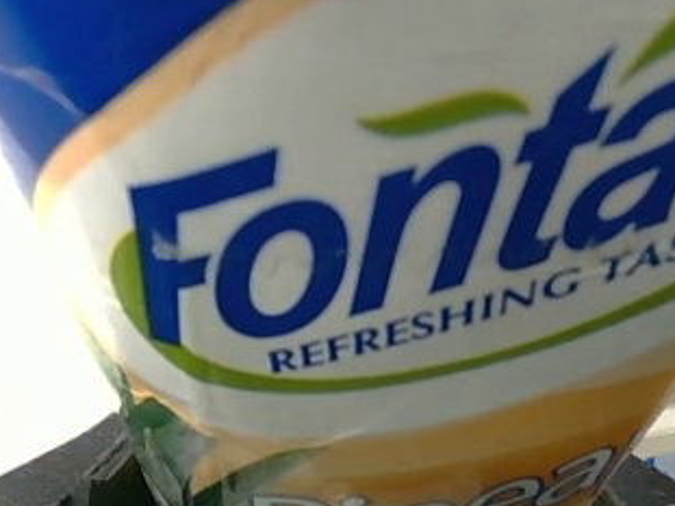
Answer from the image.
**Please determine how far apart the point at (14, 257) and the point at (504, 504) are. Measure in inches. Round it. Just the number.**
10

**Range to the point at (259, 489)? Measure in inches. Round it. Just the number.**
3

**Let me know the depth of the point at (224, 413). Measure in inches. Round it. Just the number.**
3

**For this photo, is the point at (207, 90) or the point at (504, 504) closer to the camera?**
point at (207, 90)

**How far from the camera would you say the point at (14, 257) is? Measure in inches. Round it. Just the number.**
12

